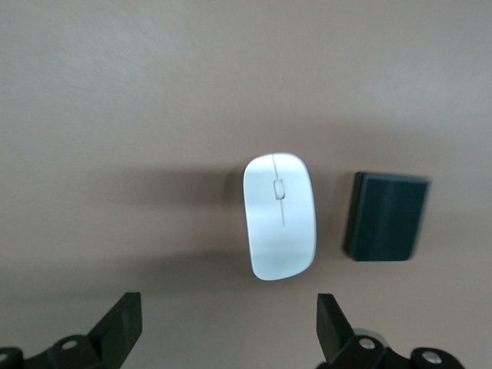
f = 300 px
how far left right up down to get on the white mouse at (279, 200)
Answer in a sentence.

To center the white mouse at (279, 200) on the tool axis, the gripper moves 3.5 cm to the right and 4.5 cm up.

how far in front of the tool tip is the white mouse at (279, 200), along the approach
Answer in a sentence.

The fingertips would come level with the white mouse at (279, 200) after a forward move of 8.0 cm.

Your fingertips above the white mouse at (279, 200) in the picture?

No.

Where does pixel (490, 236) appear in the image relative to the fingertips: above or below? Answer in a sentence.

Pixel (490, 236) appears above the fingertips in the image.

